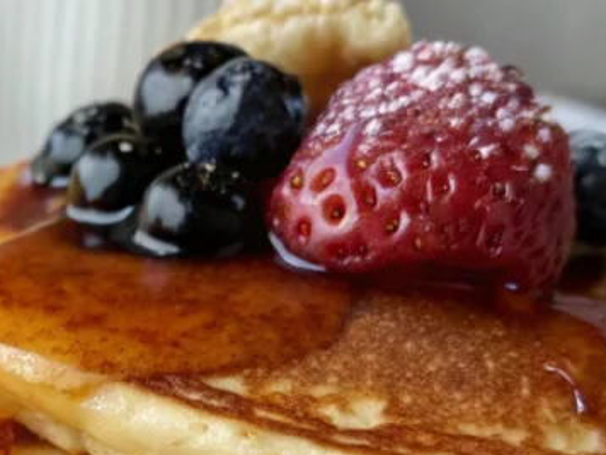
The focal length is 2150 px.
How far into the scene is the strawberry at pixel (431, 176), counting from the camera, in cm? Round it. Roughly 20 centimetres
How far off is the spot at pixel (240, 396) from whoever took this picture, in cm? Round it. Roughly 19 centimetres
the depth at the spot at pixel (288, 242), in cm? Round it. Roughly 21 centimetres
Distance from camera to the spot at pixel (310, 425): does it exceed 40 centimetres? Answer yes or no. No
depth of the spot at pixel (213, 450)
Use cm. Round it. Roughly 19 centimetres
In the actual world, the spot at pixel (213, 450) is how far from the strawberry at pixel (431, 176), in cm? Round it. Roughly 3 centimetres
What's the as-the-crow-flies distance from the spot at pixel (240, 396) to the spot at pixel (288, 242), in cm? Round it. Roughly 2 centimetres
